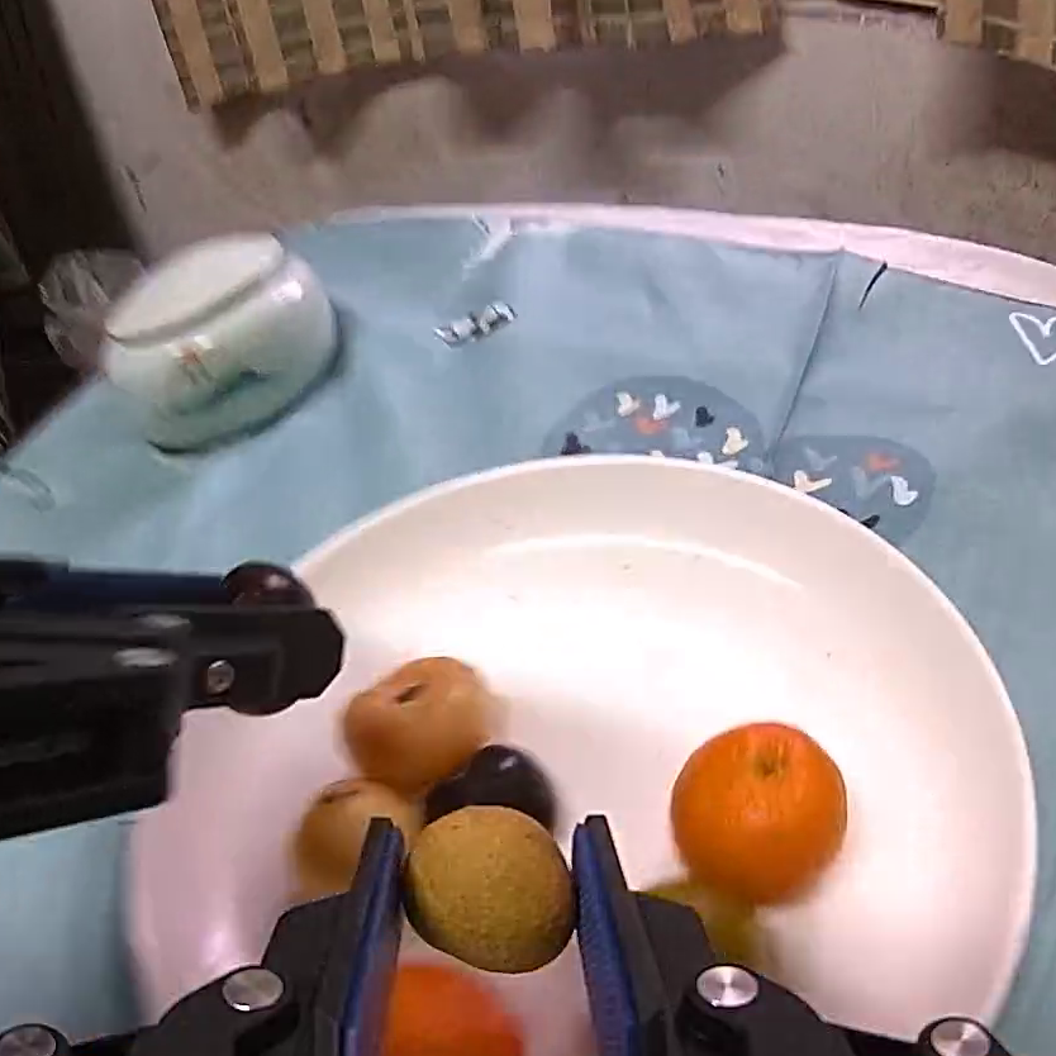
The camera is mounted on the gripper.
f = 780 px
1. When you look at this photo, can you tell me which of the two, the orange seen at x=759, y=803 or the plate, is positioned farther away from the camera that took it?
The plate
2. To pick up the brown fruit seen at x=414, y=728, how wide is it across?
43 mm
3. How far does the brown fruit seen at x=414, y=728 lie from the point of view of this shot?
212 mm
